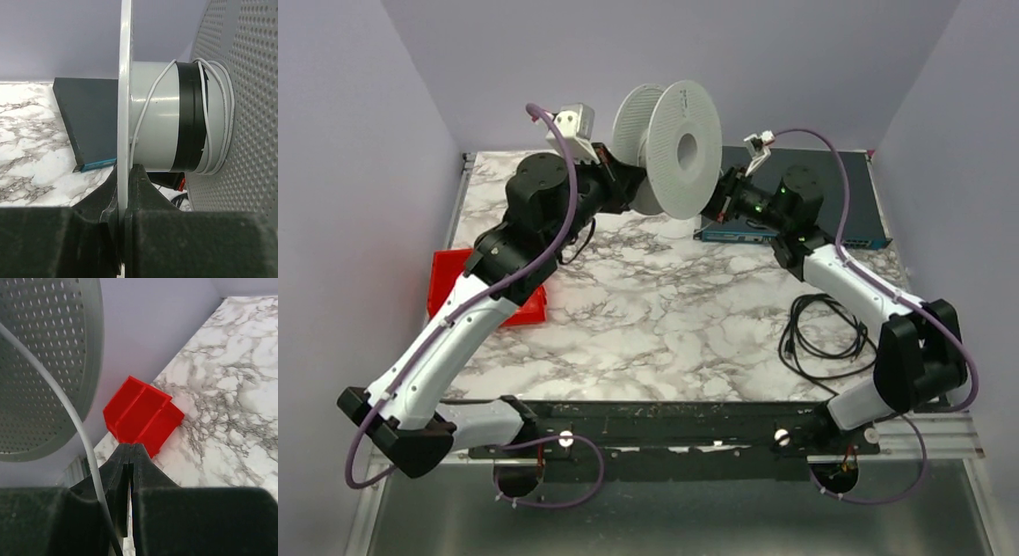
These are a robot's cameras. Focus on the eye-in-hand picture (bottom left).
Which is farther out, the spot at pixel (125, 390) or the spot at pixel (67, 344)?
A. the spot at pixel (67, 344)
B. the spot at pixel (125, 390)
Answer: B
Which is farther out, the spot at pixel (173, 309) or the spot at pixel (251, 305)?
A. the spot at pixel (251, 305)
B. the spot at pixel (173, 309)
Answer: B
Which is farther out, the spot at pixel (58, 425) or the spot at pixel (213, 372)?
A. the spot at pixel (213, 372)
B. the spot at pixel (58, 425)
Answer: A
